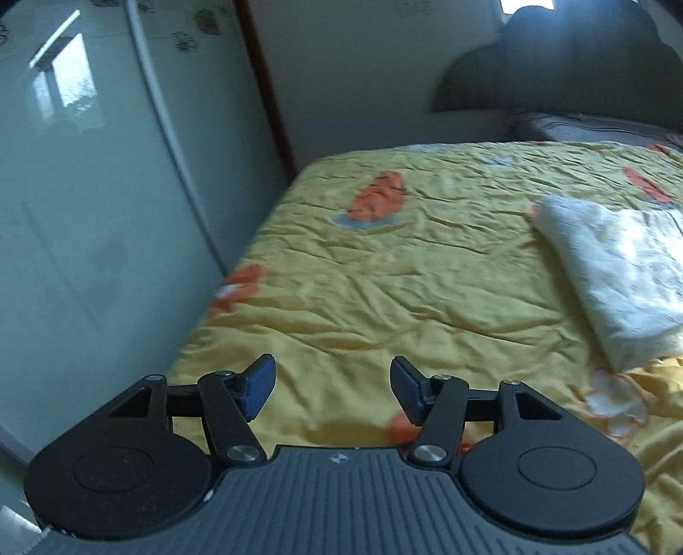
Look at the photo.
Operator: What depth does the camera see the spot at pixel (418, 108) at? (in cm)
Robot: Approximately 127.8 centimeters.
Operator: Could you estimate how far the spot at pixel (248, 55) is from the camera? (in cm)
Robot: About 117.5 centimeters from the camera.
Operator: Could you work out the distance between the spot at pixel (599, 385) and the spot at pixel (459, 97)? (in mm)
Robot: The distance is about 1428 millimeters.
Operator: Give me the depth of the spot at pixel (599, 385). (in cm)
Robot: Its depth is about 18.0 centimeters.
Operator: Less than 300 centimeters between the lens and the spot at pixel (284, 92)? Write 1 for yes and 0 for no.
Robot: 1
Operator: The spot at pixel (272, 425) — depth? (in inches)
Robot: Approximately 8.7 inches.
